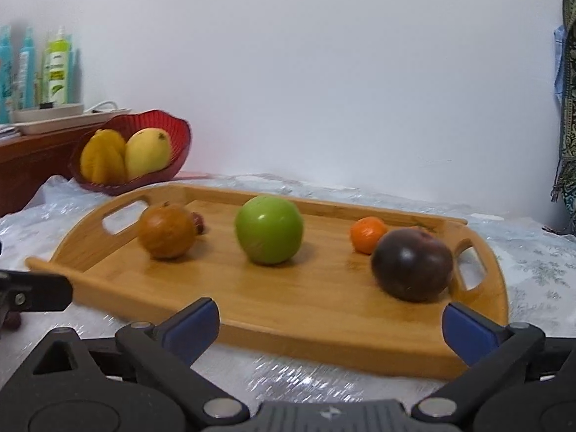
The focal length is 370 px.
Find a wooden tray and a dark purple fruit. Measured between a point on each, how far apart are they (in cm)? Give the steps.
Wooden tray: at (321, 307), depth ≈ 25.7 cm
Dark purple fruit: at (411, 263), depth ≈ 25.9 cm
Gap in the image plane ≈ 7.2 cm
Depth gap = 25.9 - 25.7 = 0.2 cm
Straight-line distance = √(gap in the image plane² + depth gap²) = √(7.2² + 0.2²) = 7.2 cm
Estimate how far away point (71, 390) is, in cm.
5.1
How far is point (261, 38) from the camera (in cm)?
66.4
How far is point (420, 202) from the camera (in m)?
0.645
